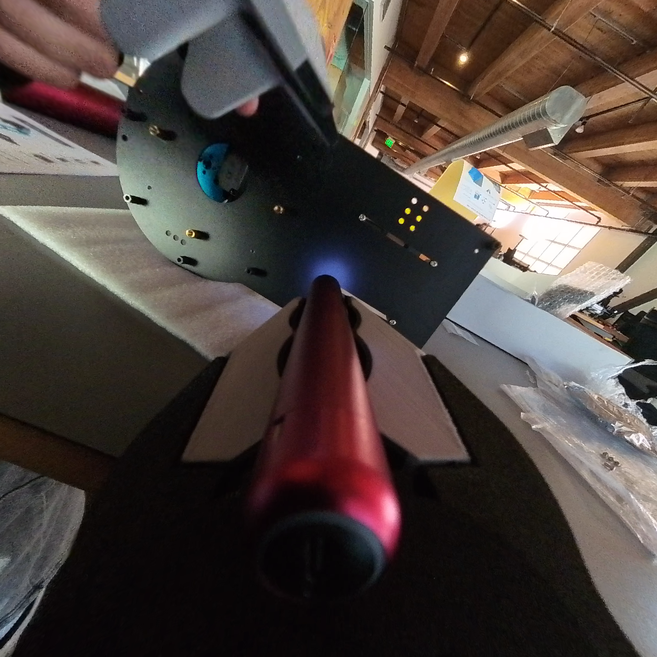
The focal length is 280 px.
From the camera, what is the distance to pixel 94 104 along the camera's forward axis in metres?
0.42

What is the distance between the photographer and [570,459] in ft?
0.83

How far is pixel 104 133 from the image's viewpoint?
0.45 metres

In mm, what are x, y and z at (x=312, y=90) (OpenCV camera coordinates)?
(-5, -84, 97)

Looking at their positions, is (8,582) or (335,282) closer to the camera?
(335,282)

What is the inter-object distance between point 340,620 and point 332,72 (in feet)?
15.31

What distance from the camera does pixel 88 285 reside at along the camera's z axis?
0.17 metres

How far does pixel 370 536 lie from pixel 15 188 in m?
0.34

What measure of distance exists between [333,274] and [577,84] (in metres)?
6.69

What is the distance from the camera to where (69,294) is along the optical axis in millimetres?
155

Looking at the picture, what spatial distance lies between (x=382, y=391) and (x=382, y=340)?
0.084 ft

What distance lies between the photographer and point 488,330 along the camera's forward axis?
46.1 centimetres

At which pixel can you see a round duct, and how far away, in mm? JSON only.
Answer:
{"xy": [498, 128], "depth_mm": 4690}

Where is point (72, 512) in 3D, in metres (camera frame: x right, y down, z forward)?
(-0.231, 0.166, 0.249)

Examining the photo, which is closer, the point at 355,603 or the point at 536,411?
the point at 355,603

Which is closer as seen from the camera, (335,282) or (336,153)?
(335,282)

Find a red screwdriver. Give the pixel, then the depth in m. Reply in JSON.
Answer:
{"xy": [327, 409], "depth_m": 0.053}

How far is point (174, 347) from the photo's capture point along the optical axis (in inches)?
6.24

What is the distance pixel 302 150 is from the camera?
0.19 m

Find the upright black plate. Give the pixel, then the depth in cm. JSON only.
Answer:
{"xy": [302, 227], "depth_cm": 20.9}
